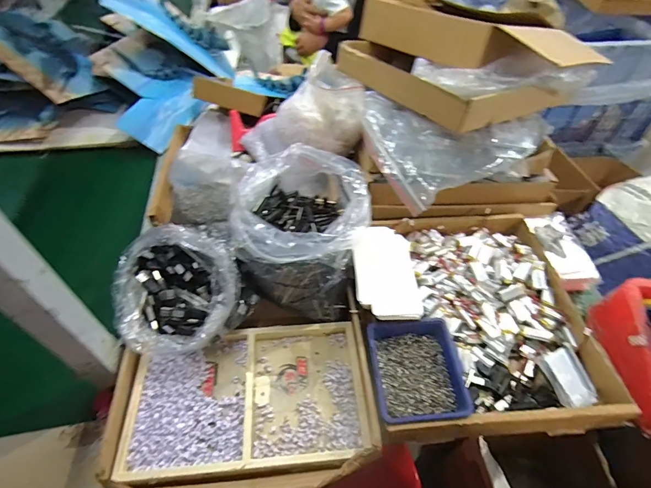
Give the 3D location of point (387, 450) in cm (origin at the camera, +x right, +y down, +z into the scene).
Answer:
(12.5, 42.0, 74.0)

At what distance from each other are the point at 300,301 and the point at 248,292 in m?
0.086

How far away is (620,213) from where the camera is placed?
3.837ft

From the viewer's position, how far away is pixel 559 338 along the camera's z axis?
59.9cm

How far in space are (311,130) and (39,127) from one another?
76.7cm

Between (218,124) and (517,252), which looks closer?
(517,252)

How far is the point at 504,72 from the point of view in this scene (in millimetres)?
670

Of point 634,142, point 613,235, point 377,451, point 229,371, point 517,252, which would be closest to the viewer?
point 377,451

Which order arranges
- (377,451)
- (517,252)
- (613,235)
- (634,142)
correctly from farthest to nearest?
(634,142)
(613,235)
(517,252)
(377,451)

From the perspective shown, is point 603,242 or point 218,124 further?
point 603,242

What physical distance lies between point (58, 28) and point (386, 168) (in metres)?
1.049

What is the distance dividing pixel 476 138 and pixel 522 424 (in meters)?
0.476

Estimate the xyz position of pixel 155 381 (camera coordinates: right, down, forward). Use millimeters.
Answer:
(-246, 200, 529)

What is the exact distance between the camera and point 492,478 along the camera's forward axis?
792 mm

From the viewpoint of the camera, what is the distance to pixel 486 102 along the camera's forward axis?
0.615 meters

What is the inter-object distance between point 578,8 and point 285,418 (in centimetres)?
212.4

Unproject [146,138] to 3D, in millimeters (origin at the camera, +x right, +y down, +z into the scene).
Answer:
(-458, -268, 930)

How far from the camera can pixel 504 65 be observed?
66.2cm

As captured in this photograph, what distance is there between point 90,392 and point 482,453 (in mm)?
795

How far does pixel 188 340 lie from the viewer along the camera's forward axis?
1.756 feet

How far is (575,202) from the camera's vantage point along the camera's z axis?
1.328 meters

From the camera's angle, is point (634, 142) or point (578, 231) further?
point (634, 142)

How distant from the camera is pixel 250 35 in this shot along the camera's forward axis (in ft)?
5.805
